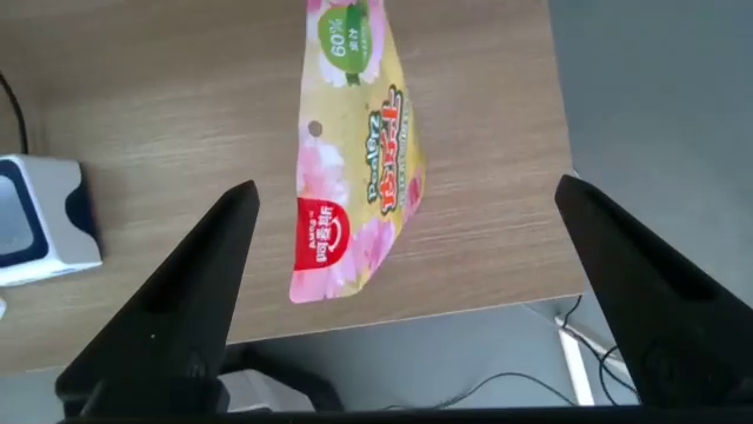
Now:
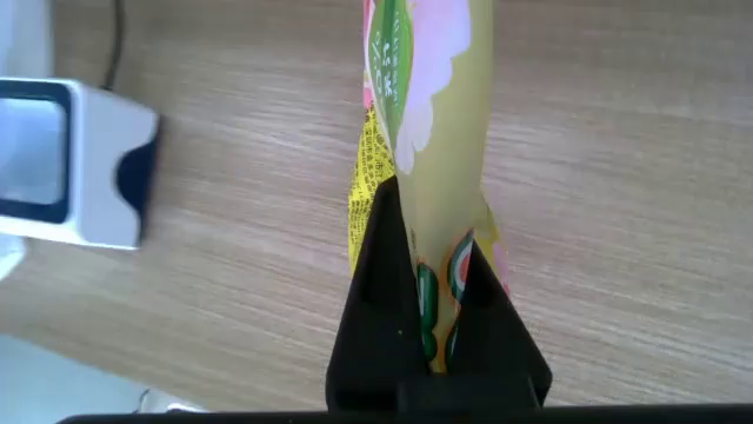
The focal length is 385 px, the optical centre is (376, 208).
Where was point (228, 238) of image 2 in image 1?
[170, 229]
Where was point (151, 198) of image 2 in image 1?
[98, 225]
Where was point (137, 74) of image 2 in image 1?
[45, 138]
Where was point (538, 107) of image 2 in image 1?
hidden
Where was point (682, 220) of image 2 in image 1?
[439, 117]
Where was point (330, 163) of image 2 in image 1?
[222, 153]
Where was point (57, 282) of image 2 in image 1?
[44, 314]
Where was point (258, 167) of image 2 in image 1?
[172, 174]
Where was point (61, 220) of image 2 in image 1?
[43, 255]
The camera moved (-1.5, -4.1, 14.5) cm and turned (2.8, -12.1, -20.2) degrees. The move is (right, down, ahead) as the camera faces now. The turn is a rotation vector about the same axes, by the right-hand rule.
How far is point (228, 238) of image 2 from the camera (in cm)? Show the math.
Same point in image 1: (170, 229)
Lens distortion: small
With the camera's turn undone = (170, 229) rotated by (-2.8, 12.1, 20.2) degrees = (266, 192)
Parallax in y = 192 - 238 = -46 px
Pixels from centre = 192 - 208 = -16 px
Depth = (focal length × move down - pixels from centre × move ahead) / parallax = (385 × (-4.1) - (-16) × 14.5) / (-46) = (-1578.5 - (-232)) / (-46) = -1346.5 / (-46) = 29.3 cm
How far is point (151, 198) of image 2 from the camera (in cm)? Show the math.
Same point in image 1: (98, 225)
Lens distortion: small
With the camera's turn undone = (98, 225) rotated by (-2.8, 12.1, 20.2) degrees = (212, 168)
Parallax in x = 212 - 151 = 61 px
Pixels from centre = 212 - 376 = -164 px
Depth = (focal length × move right - pixels from centre × move ahead) / parallax = (385 × (-1.5) - (-164) × 14.5) / 61 = (-577.5 - (-2378)) / 61 = 1800.5 / 61 = 29.5 cm
